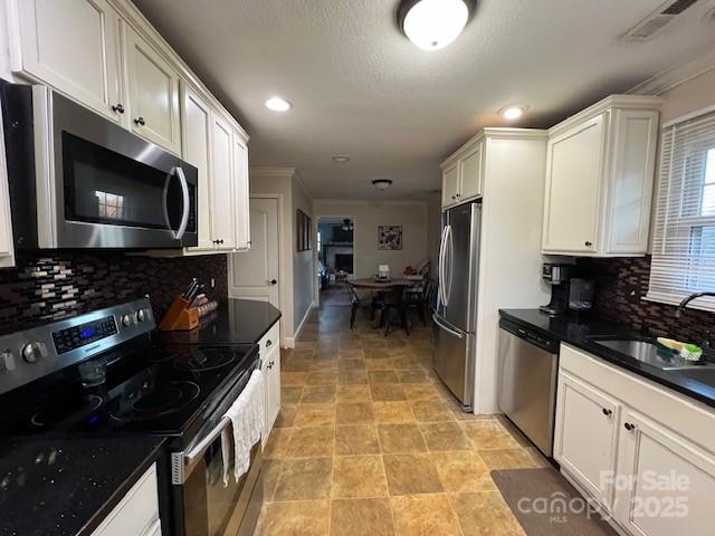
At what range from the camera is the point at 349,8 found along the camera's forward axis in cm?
128

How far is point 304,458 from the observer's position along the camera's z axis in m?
2.10

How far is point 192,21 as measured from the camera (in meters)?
1.36

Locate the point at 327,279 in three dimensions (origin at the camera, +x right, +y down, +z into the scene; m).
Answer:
(-0.98, 0.39, 10.30)

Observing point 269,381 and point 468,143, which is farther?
point 468,143

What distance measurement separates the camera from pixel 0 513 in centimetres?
59

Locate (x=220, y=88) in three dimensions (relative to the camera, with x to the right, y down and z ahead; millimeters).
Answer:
(-856, -1121, 1944)

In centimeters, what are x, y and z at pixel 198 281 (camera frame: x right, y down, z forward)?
(-124, 11, 242)

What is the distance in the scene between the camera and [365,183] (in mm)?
5129

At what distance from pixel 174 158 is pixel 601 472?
255 centimetres

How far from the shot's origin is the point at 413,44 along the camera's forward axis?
1456mm

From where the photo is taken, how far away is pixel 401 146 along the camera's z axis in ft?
10.1

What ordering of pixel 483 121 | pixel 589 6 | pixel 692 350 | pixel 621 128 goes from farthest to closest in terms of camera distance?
pixel 483 121
pixel 621 128
pixel 692 350
pixel 589 6

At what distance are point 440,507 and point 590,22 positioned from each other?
247 cm

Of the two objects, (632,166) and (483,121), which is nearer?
(632,166)

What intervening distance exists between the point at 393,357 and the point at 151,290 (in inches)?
112

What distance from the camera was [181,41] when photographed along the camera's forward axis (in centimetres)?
149

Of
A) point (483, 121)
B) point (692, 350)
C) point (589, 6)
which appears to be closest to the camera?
point (589, 6)

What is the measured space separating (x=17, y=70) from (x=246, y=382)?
125 centimetres

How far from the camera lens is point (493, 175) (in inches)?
95.3

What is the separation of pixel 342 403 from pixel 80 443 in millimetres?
2213

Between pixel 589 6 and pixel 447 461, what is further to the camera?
pixel 447 461

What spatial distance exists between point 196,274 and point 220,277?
1.73 ft
